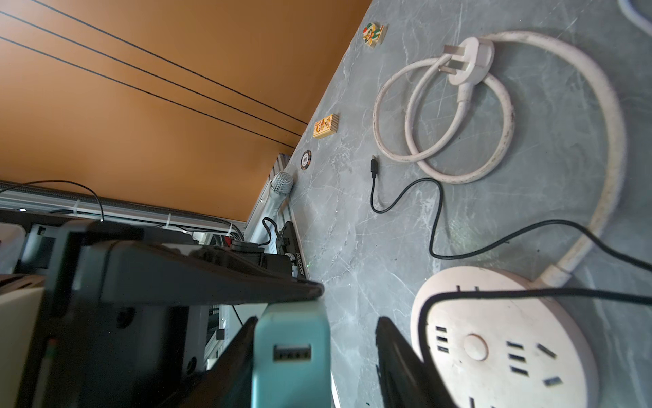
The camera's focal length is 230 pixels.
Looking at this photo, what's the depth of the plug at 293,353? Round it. 8 centimeters.
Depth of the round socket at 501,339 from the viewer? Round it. 14 centimeters.
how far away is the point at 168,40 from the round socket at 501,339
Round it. 58 centimeters.
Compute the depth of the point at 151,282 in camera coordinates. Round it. 8 centimeters.
